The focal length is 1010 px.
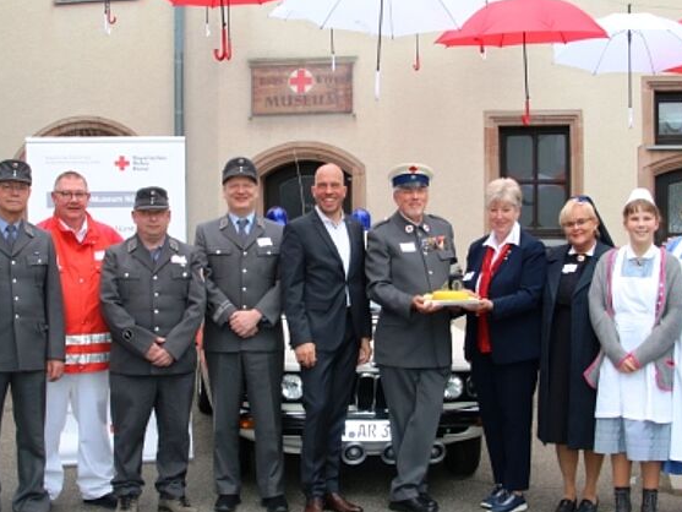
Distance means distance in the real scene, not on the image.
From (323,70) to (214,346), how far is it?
663cm

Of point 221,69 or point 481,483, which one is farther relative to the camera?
point 221,69

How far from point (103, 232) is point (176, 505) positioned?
180cm

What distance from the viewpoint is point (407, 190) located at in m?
6.04

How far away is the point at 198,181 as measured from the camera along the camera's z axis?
12.6 meters

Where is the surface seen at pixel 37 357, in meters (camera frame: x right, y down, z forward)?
(-1.71, 0.57, 5.84)

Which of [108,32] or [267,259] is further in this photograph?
[108,32]

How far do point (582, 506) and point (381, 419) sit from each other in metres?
1.31

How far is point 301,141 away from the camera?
1222cm

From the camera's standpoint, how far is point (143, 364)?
6009 millimetres

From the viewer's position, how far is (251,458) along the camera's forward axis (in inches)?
273

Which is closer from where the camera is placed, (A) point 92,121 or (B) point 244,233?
(B) point 244,233

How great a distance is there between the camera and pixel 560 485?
266 inches

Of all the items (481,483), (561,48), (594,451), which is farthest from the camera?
(561,48)

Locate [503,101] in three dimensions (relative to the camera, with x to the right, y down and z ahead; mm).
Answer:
(1916, -1823, 11806)

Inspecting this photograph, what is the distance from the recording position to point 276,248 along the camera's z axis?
20.4ft

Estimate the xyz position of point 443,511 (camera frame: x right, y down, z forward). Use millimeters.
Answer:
(624, 1547, 6127)

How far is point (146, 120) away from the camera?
1278 cm

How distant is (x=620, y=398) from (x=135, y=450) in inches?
111

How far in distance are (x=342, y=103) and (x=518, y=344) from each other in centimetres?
667

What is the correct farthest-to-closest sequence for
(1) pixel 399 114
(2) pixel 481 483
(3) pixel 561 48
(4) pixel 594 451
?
(1) pixel 399 114
(3) pixel 561 48
(2) pixel 481 483
(4) pixel 594 451

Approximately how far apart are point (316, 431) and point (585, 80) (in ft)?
23.3

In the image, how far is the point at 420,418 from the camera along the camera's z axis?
19.6ft
